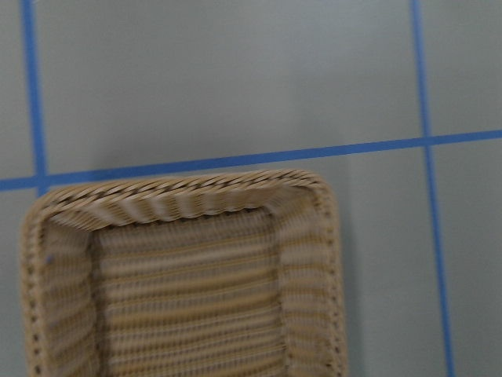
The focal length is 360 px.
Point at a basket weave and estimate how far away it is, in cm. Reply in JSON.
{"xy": [202, 275], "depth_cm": 33.9}
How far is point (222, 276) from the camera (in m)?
0.34
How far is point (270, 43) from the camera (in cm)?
37.8
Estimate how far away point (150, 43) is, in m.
0.35
